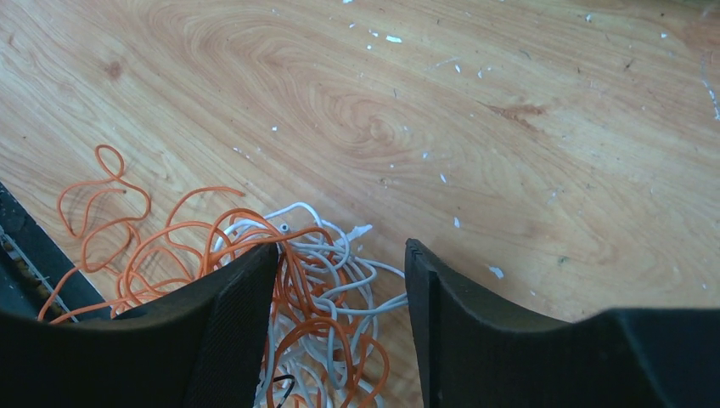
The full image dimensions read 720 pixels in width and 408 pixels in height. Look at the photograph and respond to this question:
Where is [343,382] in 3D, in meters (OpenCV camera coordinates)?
(-0.006, 0.079, 0.160)

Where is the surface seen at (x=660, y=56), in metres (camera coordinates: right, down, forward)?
(0.126, -0.060, 0.149)

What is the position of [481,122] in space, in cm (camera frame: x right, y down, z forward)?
(5.7, -3.6, 16.6)

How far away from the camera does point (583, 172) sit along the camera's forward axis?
14.9cm

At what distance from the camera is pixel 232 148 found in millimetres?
207

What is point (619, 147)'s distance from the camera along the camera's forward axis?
0.147m

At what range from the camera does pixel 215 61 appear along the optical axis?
224 millimetres

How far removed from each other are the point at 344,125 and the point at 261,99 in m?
0.055

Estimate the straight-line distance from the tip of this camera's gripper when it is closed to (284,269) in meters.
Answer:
0.027

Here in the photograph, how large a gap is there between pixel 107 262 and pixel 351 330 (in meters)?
0.160

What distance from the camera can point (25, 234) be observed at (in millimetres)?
264

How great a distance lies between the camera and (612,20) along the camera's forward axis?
157mm

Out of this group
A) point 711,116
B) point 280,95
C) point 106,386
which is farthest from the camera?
point 280,95

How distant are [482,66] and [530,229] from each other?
7.9 cm

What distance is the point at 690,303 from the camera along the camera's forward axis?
5.13 inches

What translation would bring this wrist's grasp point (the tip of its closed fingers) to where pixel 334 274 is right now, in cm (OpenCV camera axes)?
(-0.5, 1.4, 2.1)

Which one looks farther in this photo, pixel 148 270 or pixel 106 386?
pixel 148 270

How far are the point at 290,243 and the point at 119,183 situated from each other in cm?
13.6

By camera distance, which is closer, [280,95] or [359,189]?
[359,189]

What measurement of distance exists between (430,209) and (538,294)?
56 mm

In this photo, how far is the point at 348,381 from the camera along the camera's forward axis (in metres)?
0.157

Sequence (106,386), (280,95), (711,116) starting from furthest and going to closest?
1. (280,95)
2. (711,116)
3. (106,386)

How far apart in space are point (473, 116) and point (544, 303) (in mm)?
86

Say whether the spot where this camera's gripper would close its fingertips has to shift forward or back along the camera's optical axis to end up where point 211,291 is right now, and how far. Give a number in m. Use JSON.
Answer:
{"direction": "back", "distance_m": 0.059}

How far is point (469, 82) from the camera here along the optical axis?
17.2 centimetres

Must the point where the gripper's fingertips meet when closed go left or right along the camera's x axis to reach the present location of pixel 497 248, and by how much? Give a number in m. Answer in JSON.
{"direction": "right", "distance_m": 0.065}

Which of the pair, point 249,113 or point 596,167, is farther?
point 249,113
